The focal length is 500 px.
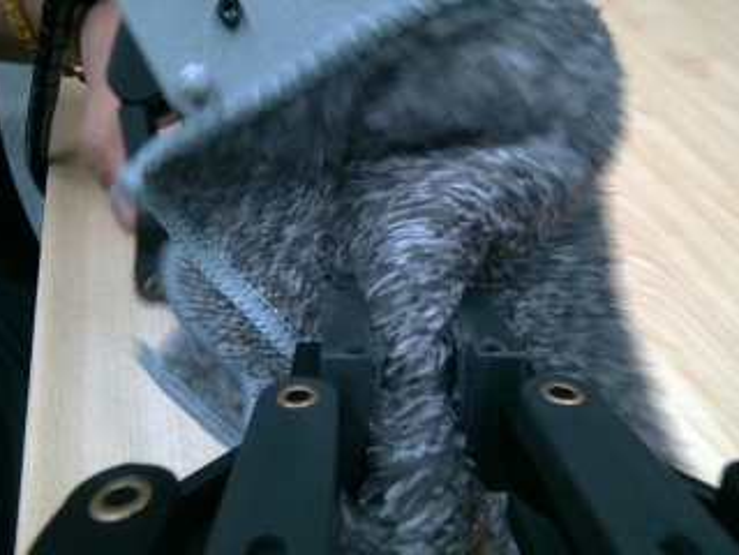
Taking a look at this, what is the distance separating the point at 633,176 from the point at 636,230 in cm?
4.1

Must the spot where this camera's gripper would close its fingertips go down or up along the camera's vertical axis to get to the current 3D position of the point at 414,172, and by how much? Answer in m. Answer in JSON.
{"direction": "up", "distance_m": 0.026}

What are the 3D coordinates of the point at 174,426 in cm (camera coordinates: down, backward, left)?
(5.7, -19.2, 7.5)

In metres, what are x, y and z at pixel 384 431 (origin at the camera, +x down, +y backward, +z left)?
(0.024, -0.079, -0.002)

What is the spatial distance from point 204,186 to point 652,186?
0.856 ft

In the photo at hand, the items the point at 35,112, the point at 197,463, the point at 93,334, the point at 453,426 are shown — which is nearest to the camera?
the point at 453,426

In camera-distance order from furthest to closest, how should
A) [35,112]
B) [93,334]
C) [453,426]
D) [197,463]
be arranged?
[35,112]
[93,334]
[197,463]
[453,426]

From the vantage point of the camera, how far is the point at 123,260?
0.236 meters

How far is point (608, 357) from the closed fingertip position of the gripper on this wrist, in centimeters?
4.8

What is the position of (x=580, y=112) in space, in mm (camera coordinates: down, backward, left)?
(-30, -93, -39)

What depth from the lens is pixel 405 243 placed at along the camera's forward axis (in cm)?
8.7

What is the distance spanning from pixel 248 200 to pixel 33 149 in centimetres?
22.2

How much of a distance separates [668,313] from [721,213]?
3.14 inches

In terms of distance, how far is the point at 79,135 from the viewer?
28.5 centimetres

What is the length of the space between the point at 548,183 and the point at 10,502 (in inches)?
9.55

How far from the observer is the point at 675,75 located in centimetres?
33.9

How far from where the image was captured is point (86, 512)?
5.3cm

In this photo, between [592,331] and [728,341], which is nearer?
[592,331]

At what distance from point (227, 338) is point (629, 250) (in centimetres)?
21.9

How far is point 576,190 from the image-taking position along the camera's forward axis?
0.307ft

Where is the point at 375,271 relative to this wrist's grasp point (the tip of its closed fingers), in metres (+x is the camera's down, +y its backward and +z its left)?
(-0.007, 0.024, 0.006)

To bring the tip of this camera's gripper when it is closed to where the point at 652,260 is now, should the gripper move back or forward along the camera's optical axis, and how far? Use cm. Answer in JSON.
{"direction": "forward", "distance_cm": 13.5}

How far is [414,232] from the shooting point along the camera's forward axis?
0.088 m

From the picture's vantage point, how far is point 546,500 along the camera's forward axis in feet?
0.203

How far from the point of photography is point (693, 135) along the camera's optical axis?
30.4 centimetres

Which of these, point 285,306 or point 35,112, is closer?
point 285,306

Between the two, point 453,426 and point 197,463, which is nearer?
point 453,426
